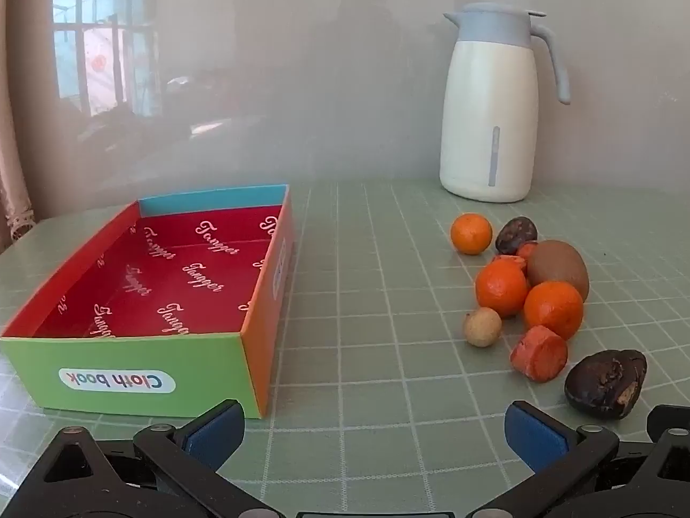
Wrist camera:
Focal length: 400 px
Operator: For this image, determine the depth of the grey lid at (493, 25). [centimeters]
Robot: 38.0 cm.
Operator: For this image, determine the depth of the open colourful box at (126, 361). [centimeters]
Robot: 16.9 cm.
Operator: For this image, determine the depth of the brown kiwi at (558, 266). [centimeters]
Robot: 27.2 cm.
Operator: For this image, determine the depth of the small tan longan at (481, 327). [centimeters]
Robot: 24.3 cm.
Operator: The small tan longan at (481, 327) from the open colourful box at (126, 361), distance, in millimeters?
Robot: 205 mm.
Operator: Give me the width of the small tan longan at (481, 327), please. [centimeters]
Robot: 2.6 cm.
